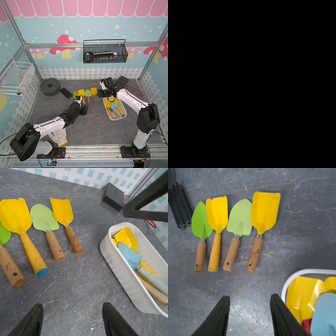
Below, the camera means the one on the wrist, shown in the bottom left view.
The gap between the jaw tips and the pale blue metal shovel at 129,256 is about 0.300 meters.
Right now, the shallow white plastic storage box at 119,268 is 0.209 meters from the gripper tips.
